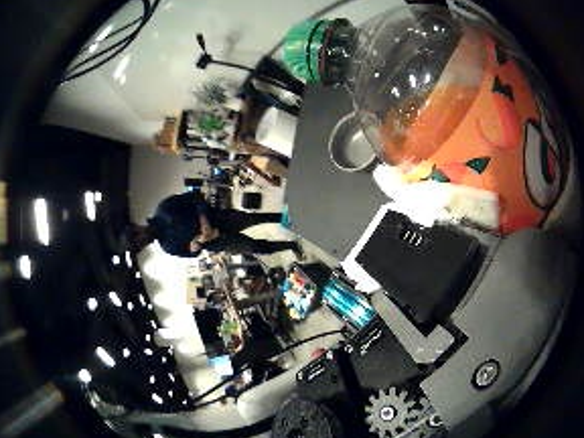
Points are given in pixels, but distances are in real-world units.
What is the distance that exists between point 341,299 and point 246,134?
1.305 metres

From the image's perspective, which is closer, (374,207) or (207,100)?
(374,207)

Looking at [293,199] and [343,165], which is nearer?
[343,165]

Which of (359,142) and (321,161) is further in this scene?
(321,161)

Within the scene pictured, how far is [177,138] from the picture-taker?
157.2 cm

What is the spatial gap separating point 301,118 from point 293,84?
1.280ft

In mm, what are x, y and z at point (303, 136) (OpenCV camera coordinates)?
(42, -332, 579)

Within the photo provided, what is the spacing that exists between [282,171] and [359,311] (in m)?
1.782

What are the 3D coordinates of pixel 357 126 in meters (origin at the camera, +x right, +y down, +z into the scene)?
(0.172, -0.247, 0.353)

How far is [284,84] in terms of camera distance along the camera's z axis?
72.6 centimetres

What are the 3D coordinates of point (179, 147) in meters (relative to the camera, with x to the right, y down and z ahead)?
(-1.492, -0.944, 1.658)

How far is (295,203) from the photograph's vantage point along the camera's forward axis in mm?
612

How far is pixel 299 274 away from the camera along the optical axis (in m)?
1.646

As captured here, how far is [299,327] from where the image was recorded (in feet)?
7.911

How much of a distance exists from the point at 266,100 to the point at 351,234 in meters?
1.229

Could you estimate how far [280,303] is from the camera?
2875 mm

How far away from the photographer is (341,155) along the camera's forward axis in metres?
0.387

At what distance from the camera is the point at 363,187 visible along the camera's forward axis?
1.223 feet

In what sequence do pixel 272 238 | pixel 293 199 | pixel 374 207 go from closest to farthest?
pixel 374 207 < pixel 293 199 < pixel 272 238

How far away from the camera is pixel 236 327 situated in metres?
1.714

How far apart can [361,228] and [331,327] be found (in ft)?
6.900

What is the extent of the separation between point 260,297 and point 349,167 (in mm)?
2720

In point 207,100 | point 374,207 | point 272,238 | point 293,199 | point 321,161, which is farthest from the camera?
point 272,238
